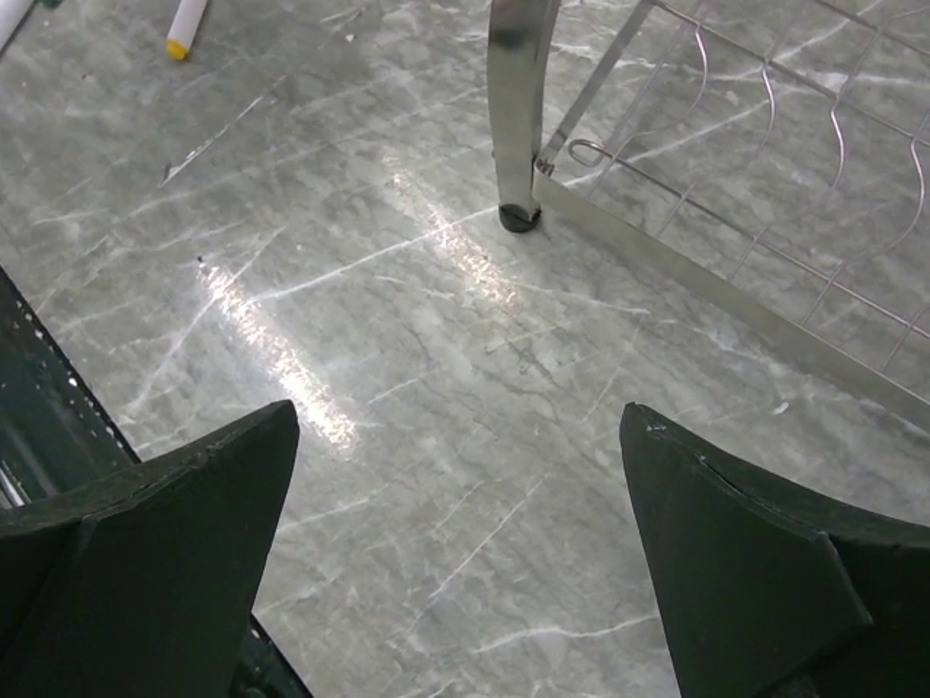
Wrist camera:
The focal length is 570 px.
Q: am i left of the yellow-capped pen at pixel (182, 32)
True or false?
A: False
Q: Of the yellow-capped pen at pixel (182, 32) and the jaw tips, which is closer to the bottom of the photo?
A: The jaw tips
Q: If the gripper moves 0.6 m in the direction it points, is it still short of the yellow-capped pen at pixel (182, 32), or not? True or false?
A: False
